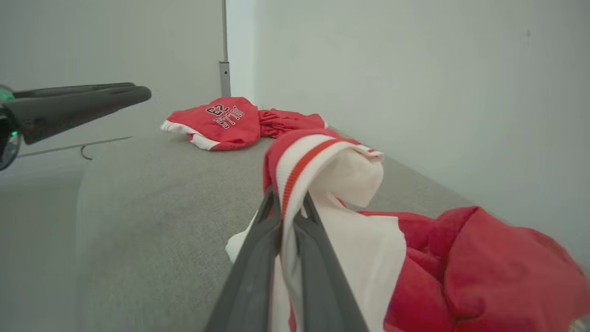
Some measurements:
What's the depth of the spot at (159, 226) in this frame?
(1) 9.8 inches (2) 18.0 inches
1

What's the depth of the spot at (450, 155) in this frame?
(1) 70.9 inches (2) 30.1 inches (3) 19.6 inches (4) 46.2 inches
3

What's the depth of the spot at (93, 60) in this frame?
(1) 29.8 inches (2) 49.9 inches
1

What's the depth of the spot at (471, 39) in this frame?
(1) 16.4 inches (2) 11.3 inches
1

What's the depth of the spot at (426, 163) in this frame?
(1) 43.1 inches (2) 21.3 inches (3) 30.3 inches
2

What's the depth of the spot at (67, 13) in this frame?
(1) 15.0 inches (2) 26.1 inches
2

